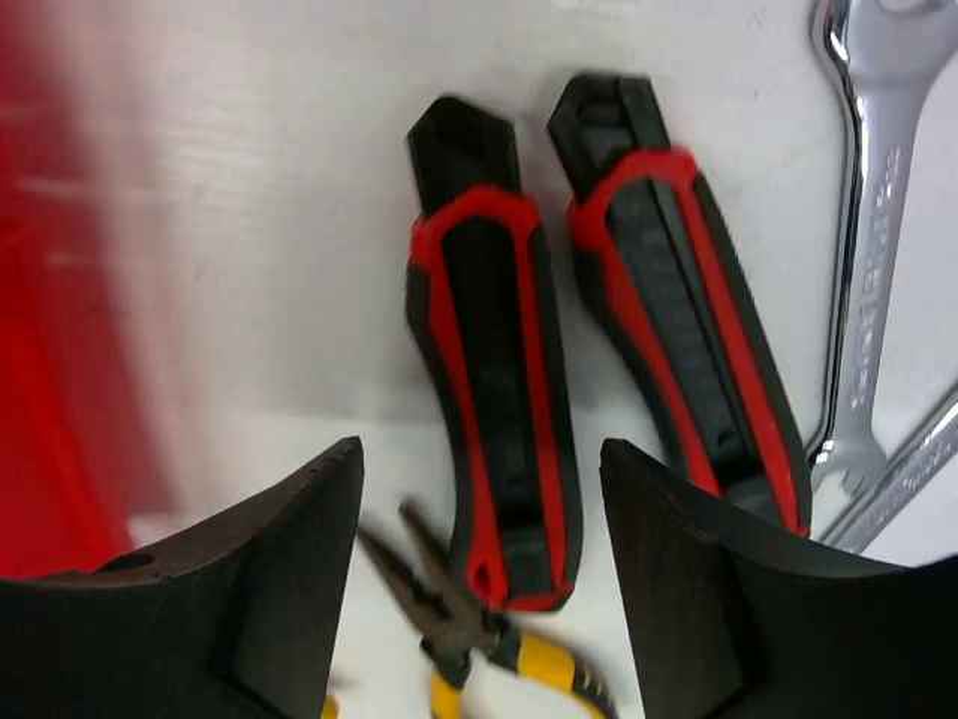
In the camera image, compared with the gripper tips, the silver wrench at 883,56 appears higher.
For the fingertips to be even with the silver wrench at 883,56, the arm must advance 3.6 cm.
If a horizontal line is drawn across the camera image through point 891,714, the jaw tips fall above it.
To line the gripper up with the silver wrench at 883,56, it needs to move 7.8 cm right.
